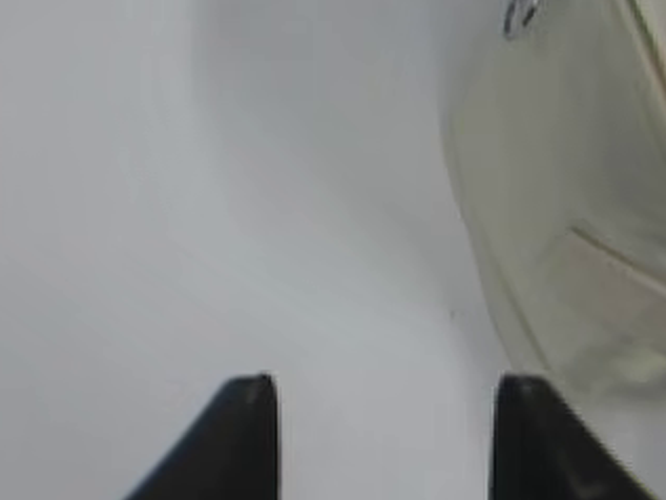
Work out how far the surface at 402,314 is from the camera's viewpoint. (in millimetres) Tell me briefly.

Relative to the camera, the surface at 402,314 sits at a depth of 379 mm.

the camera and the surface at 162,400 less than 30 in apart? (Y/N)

Y

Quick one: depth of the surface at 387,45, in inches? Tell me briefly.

From the viewpoint of this photo, the surface at 387,45 is 16.9 in away.

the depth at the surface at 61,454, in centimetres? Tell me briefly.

The surface at 61,454 is at a depth of 32.8 cm.

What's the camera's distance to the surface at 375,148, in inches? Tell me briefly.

In this image, the depth of the surface at 375,148 is roughly 16.0 in.

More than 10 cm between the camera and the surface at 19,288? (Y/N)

Y

